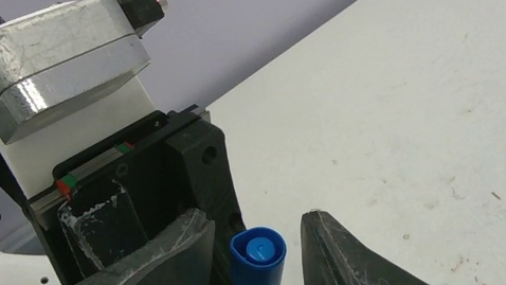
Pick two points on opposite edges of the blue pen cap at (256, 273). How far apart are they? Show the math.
Real size: about 1.5 cm
Endpoints: (231, 273), (282, 273)
Size in pixels = 282 - 231 = 51 px
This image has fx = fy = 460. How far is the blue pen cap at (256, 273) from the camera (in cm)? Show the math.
Distance = focal length * real size / size in pixels = 460 * 1.5 / 51 = 13.5 cm
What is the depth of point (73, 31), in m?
0.123
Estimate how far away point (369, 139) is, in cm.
60.6
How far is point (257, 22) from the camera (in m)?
0.715
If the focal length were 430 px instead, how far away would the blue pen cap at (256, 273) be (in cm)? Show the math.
Distance = focal length * real size / size in pixels = 430 * 1.5 / 51 = 12.6 cm
